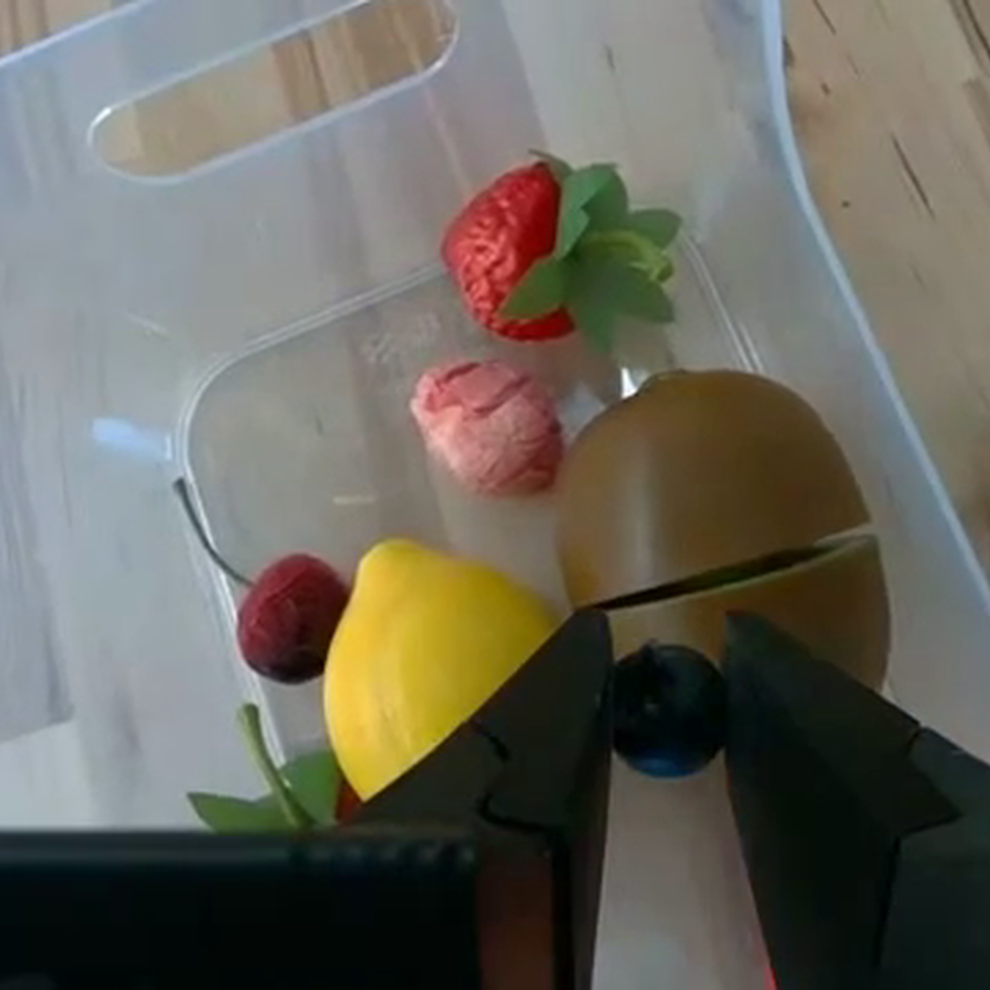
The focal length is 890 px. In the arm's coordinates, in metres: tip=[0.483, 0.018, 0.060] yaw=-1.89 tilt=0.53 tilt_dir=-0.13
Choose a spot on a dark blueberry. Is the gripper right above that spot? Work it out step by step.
Dark blueberry: pixel (669, 697)
Spot straight below the gripper: (683, 659)
Gap right in the picture ~ -0.002 m
Gap up in the picture ~ -0.004 m
Picture right, in the arm's axes = (cos(yaw), sin(yaw)) = (cos(-1.89), sin(-1.89)) = (-0.314, -0.949)
Picture up, in the arm's axes = (-sin(yaw), cos(yaw)) = (0.949, -0.314)
Move = gap right * picture right + gap up * picture up = -0.002 * (-0.314, -0.949) + (-0.004) * (0.949, -0.314) = (-0.003, 0.003) m
New position = tip + move = (0.483, 0.018) + (-0.003, 0.003) = (0.480, 0.021) m
Length of the move = sqrt((-0.003)**2 + 0.003**2) = 0.004 m
Lined up (within 0.02 m)? 0.004 < 0.02, so yes
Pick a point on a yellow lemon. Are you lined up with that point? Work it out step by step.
Yellow lemon: pixel (444, 628)
Spot straight below the gripper: (683, 659)
Gap right in the picture ~ -0.038 m
Gap up in the picture ~ 0.005 m
Picture right, in the arm's axes = (cos(yaw), sin(yaw)) = (cos(-1.89), sin(-1.89)) = (-0.314, -0.949)
Picture up, in the arm's axes = (-sin(yaw), cos(yaw)) = (0.949, -0.314)
Move = gap right * picture right + gap up * picture up = -0.038 * (-0.314, -0.949) + 0.005 * (0.949, -0.314) = (0.017, 0.034) m
New position = tip + move = (0.483, 0.018) + (0.017, 0.034) = (0.500, 0.052) m
Length of the move = sqrt(0.017**2 + 0.034**2) = 0.038 m
Lined up (within 0.02 m)? 0.038 >= 0.02, so no
